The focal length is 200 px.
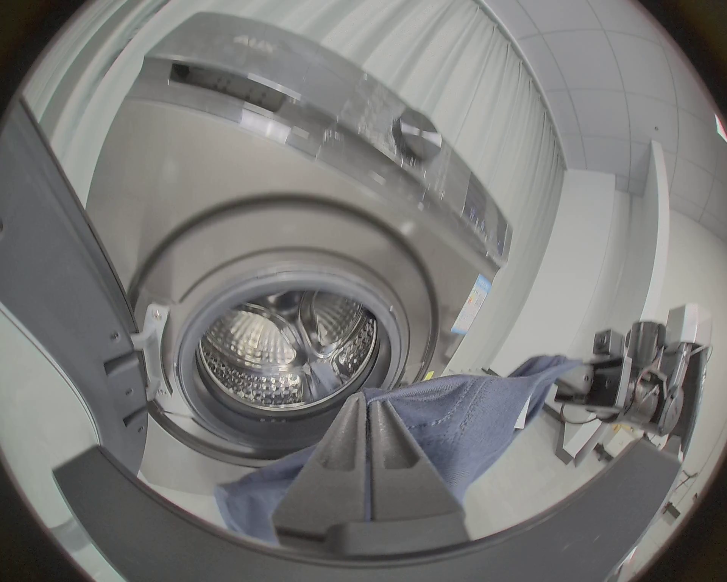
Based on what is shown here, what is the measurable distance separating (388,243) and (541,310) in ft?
8.229

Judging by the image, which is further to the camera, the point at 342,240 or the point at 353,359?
the point at 353,359

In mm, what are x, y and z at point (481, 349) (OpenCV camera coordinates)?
(1215, 607, 1774)

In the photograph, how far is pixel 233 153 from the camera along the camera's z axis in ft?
0.409

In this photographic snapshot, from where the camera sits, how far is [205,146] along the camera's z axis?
0.112 metres

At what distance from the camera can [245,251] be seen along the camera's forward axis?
0.169 meters

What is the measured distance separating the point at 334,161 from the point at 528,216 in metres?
1.978

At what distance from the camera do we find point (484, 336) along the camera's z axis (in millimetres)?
1678

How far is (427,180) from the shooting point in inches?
7.76

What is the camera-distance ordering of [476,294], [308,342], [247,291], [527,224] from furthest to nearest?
[527,224] > [308,342] > [476,294] > [247,291]

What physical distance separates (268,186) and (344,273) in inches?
4.61

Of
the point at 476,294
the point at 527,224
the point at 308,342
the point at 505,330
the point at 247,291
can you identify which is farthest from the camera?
the point at 505,330

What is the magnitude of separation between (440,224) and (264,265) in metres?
0.211

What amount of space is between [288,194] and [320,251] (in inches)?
2.59

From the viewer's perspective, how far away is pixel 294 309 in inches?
20.72

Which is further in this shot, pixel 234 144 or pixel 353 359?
pixel 353 359

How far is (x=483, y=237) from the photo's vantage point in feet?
0.893

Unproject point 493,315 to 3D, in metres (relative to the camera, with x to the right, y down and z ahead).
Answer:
(1.213, 0.228, 1.606)

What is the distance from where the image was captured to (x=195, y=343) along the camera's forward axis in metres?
0.168

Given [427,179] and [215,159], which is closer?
[215,159]

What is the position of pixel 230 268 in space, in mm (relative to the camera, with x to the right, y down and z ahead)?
(-127, -21, 167)

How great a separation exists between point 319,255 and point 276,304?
1.158 ft

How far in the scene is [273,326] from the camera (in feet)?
1.676
